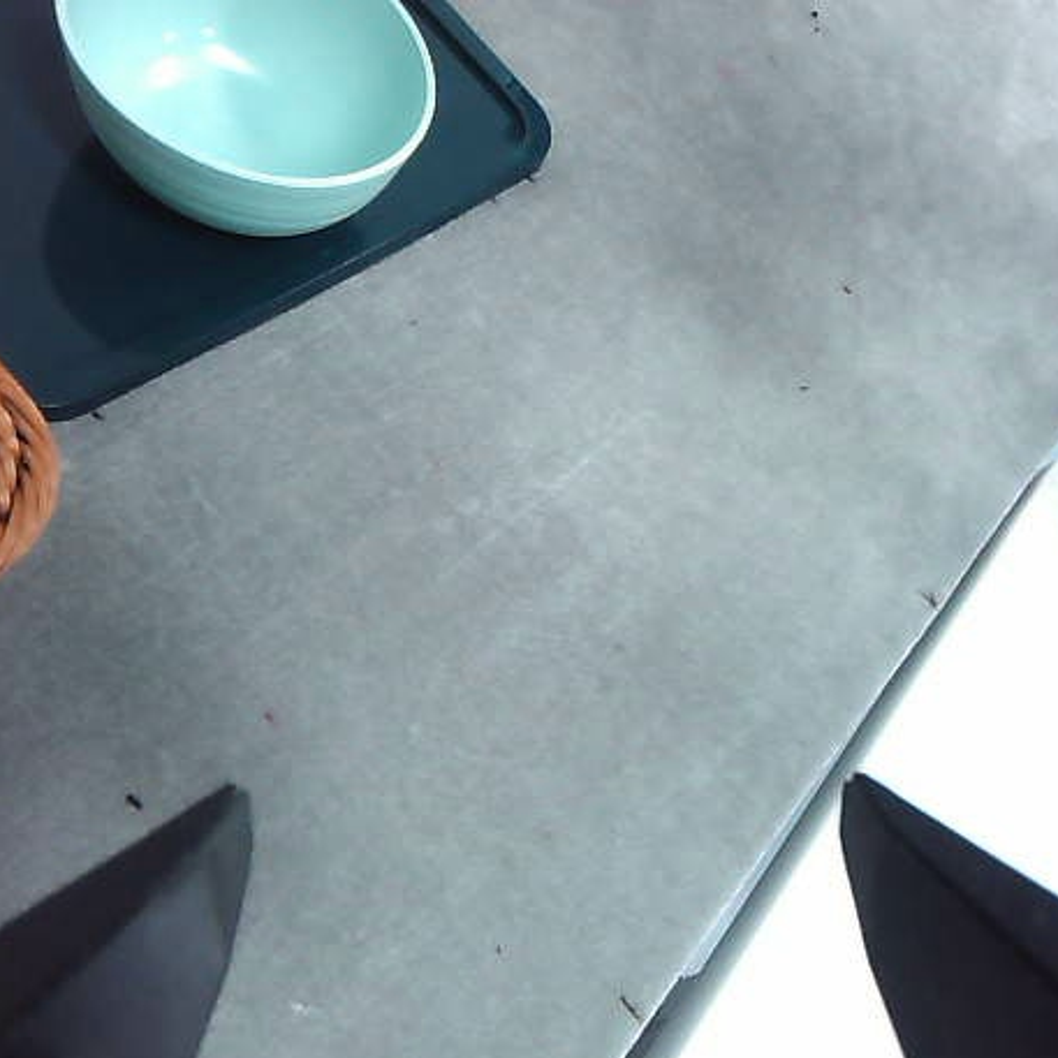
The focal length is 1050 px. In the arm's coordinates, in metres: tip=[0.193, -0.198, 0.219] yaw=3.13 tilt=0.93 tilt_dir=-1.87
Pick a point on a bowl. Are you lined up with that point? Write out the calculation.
Bowl: pixel (246, 107)
Going straight down, the gripper lands at: (301, 1015)
Error right in the picture: about -0.059 m
Error up in the picture: about 0.313 m
Picture right, in the arm's axes = (cos(yaw), sin(yaw)) = (cos(3.13), sin(3.13)) = (-1.000, 0.012)
Picture up, in the arm's axes = (-sin(yaw), cos(yaw)) = (-0.012, -1.000)
Move = error right * picture right + error up * picture up = -0.059 * (-1.000, 0.012) + 0.313 * (-0.012, -1.000) = (0.055, -0.314) m
Goal = tip + move = (0.193, -0.198) + (0.055, -0.314) = (0.248, -0.512) m
Distance to move = sqrt(0.055^2 + (-0.314)^2) = 0.319 m
Lined up (within 0.02 m)? 0.319 >= 0.02, so no
